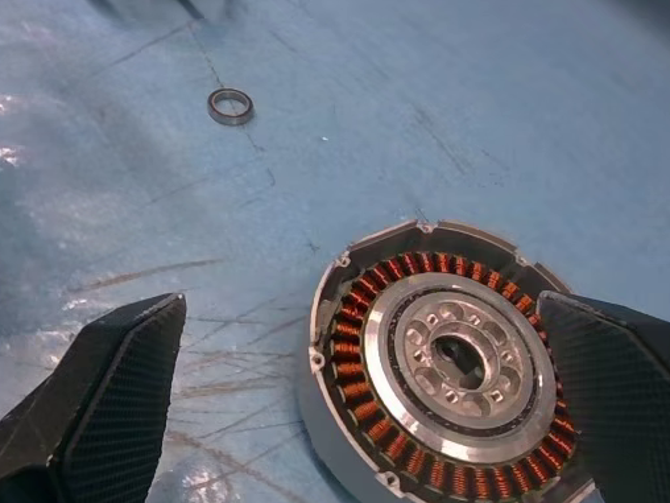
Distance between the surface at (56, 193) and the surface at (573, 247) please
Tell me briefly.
Looks like 220 mm.

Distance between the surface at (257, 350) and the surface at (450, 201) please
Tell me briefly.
Looks like 116 mm.

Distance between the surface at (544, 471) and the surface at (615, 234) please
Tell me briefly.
Looks like 150 mm.

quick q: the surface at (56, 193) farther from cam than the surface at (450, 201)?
Nope

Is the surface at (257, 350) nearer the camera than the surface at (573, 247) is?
Yep

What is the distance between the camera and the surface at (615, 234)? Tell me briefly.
Somewhere near 255 mm.

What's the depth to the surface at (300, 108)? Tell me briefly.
Estimated at 250 mm.

